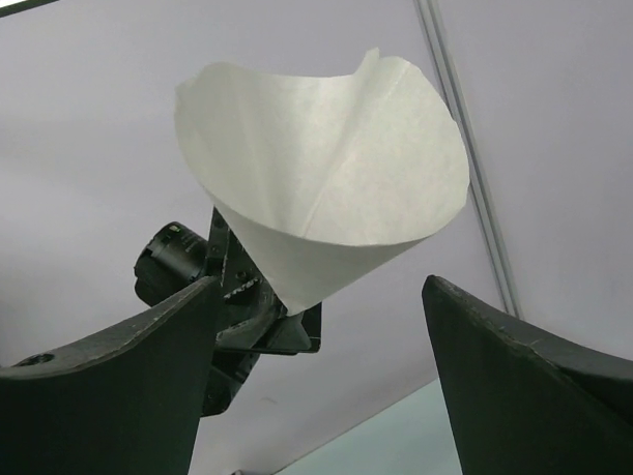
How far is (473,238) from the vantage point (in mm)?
931

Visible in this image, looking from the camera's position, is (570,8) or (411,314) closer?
(570,8)

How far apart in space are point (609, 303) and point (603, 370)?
2.652 ft

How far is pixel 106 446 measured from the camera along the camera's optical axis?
7.3 cm

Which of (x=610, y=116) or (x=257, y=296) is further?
(x=610, y=116)

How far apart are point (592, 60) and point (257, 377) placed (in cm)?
80.1

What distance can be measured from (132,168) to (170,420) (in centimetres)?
68.9

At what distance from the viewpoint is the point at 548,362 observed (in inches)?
2.76

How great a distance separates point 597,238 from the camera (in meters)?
0.67

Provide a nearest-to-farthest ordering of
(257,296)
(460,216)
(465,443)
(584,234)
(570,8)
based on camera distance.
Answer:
(465,443) → (257,296) → (570,8) → (584,234) → (460,216)

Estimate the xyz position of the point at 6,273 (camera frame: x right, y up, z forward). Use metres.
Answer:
(-0.518, -0.061, 0.680)

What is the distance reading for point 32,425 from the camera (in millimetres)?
55

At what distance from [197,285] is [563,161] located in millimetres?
724

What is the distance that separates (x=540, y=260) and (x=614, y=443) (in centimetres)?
88.3

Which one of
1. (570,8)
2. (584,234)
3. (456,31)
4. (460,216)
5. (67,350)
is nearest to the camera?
(67,350)

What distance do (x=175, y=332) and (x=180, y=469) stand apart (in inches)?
1.51

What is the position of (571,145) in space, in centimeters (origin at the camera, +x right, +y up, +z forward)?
(41.7, 15.1, 64.8)

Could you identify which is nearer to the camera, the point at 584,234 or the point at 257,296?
the point at 257,296

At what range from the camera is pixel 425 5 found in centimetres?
80.7

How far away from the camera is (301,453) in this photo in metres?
0.90

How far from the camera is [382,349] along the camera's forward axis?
0.91 m

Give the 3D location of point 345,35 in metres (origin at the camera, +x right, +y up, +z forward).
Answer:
(0.056, 0.390, 0.778)

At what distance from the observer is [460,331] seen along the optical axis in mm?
108
